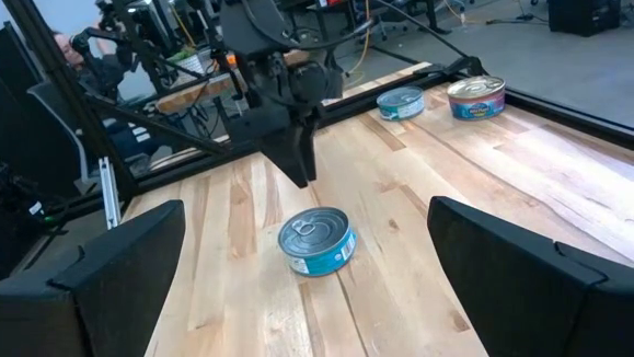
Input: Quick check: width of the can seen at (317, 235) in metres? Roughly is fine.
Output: about 0.08 m
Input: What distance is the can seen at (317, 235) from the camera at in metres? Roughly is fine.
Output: about 0.41 m
